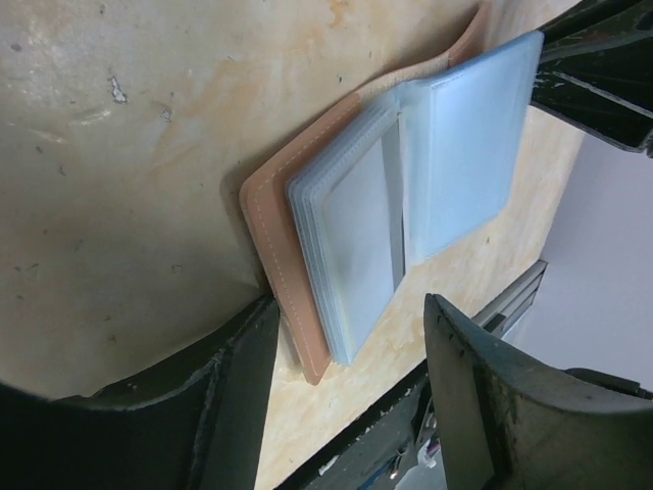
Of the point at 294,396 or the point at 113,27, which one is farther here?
the point at 294,396

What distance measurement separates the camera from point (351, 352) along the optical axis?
0.583 ft

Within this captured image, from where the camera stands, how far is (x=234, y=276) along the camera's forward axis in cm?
13.5

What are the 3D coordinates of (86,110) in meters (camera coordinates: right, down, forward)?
(-0.046, -0.026, 0.086)

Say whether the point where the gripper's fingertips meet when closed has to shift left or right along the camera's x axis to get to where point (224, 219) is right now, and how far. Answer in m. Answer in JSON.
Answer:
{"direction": "left", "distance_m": 0.036}

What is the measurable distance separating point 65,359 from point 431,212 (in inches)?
5.74

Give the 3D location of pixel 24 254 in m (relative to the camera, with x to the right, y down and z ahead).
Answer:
(-0.058, 0.002, 0.088)

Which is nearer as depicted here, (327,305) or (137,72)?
(137,72)

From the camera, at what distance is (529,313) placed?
68.1 cm

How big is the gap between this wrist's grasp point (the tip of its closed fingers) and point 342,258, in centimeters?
1.5

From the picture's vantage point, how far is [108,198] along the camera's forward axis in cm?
9.6

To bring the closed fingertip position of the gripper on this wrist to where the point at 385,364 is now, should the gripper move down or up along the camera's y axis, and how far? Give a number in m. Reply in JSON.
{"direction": "down", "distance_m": 0.054}

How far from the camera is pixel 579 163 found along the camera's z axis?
0.603 metres

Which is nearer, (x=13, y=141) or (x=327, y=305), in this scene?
(x=13, y=141)

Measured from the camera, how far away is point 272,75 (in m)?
0.118

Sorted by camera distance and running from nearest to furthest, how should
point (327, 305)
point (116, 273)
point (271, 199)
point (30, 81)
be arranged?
point (30, 81)
point (116, 273)
point (271, 199)
point (327, 305)

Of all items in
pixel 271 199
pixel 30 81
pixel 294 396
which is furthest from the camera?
pixel 294 396

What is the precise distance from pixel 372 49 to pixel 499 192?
112 mm

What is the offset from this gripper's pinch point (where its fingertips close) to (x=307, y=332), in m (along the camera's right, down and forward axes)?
(-0.015, 0.013, 0.014)

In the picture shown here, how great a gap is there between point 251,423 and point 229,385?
25 millimetres

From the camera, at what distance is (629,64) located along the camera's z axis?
17.6cm

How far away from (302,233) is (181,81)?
55 mm

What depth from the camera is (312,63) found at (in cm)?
12.8

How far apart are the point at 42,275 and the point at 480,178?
0.176 meters

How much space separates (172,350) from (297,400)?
0.086 meters

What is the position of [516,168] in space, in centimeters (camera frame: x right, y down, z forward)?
(15.1, -6.0, 34.1)

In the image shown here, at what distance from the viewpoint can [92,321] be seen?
0.341 feet
